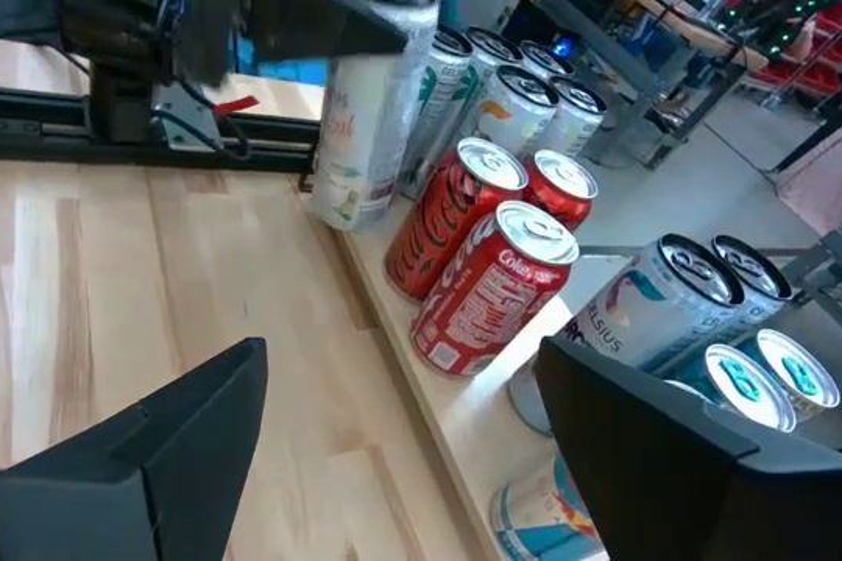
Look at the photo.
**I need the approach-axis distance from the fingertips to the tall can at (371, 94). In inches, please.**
8.3 inches

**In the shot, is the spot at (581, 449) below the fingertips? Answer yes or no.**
yes

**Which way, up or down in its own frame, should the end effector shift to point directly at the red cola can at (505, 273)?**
down

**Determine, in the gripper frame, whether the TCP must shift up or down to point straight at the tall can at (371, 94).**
up

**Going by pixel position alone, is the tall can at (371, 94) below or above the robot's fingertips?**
above

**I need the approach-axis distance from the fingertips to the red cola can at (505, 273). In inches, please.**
7.2 inches

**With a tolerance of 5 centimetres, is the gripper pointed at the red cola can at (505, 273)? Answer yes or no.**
no

